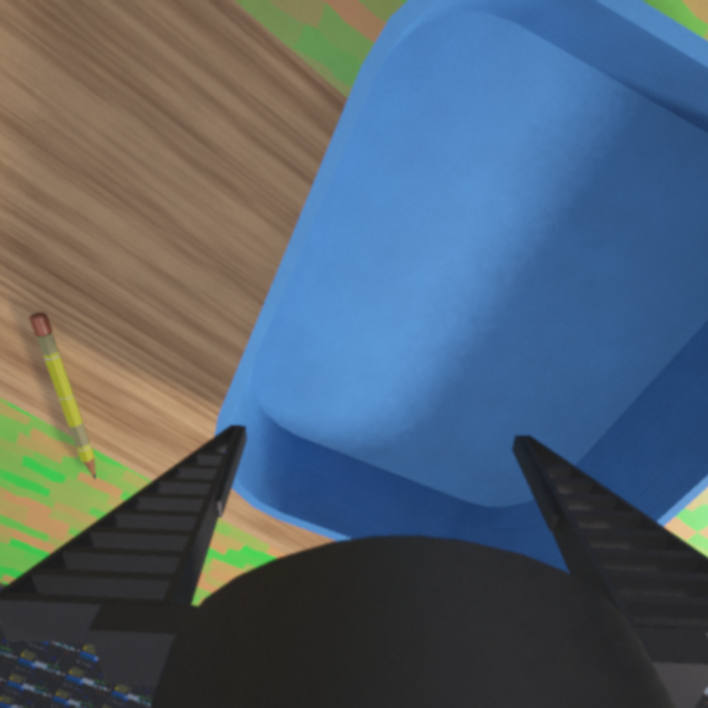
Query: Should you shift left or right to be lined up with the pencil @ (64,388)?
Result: For the pencil @ (64,388), it's left.
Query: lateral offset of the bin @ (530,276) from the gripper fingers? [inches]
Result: Should be 3.0 inches right.
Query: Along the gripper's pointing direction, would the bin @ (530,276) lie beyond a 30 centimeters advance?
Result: No
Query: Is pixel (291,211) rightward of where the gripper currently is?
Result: No
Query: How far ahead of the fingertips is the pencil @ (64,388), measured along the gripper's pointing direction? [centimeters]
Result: Looks like 11.4 centimeters.
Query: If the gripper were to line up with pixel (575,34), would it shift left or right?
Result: right
